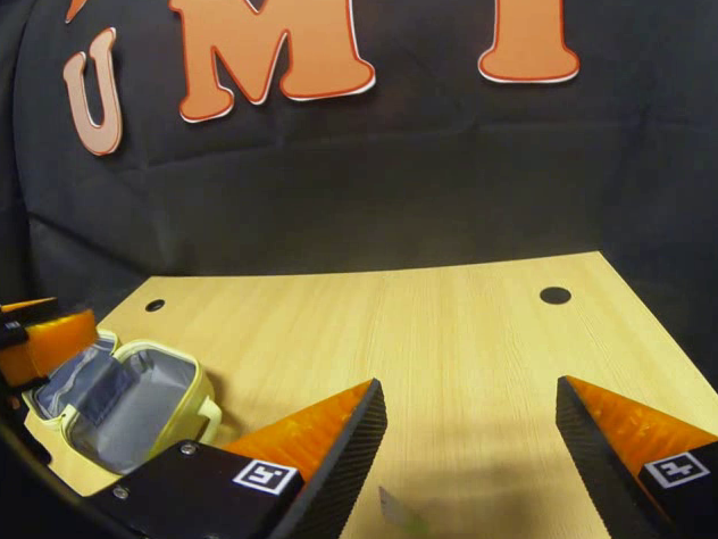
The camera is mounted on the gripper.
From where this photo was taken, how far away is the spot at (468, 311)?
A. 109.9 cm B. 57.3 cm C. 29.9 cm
B

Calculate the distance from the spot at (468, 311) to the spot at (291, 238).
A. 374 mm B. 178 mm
A

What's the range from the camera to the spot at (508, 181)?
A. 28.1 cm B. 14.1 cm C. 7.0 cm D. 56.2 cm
D

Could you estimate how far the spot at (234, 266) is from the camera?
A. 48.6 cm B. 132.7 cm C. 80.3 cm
C

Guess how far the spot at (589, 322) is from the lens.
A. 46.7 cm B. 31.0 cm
A

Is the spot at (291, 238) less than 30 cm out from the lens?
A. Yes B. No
B

